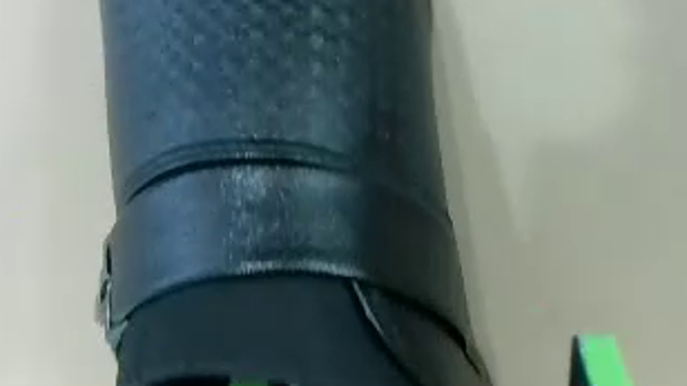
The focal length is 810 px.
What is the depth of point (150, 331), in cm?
13.8
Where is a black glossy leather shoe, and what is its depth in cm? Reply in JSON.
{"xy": [282, 251], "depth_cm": 14.2}
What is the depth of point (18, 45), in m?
0.24
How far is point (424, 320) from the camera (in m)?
0.15
